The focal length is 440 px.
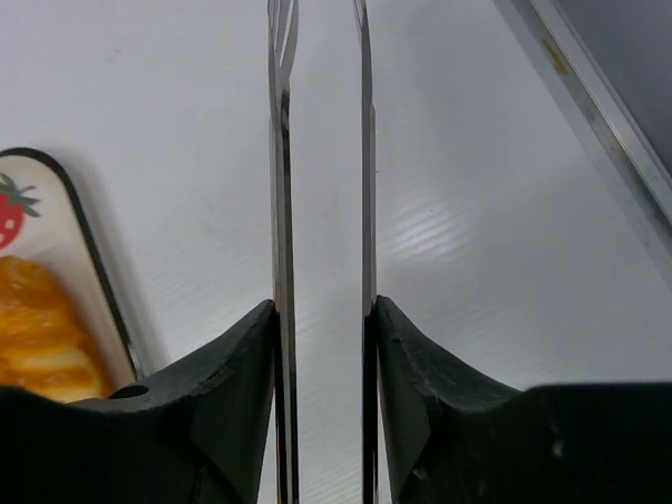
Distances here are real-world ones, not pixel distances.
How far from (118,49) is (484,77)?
0.750 ft

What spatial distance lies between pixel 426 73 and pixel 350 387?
18.3cm

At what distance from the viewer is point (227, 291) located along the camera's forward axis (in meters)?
0.262

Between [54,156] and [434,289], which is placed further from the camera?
[54,156]

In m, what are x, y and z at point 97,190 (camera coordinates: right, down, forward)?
(-0.151, -0.039, 0.278)

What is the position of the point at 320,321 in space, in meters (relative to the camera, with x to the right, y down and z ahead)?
(-0.009, 0.040, 0.252)

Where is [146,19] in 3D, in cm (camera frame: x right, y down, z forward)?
(-12.1, -14.9, 28.0)

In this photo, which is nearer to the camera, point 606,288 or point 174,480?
point 174,480

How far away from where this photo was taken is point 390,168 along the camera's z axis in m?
0.250

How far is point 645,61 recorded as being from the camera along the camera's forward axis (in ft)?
0.746

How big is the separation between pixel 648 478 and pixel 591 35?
275 mm

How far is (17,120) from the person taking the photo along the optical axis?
0.291 meters

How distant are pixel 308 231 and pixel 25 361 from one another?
0.566ft

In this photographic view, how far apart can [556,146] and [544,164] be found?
1.2 cm

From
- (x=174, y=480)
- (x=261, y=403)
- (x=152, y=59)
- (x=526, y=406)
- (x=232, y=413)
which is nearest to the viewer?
(x=526, y=406)

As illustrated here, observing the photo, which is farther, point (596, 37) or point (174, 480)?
point (596, 37)

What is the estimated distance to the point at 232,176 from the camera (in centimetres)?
26.5

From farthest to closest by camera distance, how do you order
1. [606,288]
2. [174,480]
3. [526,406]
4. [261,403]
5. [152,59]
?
[152,59] → [606,288] → [261,403] → [174,480] → [526,406]

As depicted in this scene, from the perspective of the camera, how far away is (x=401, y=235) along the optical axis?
9.73 inches

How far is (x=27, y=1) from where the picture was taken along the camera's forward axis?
0.969 feet

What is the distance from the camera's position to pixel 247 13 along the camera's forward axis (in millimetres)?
269

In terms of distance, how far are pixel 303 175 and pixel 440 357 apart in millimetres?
183

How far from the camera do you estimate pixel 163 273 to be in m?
0.269
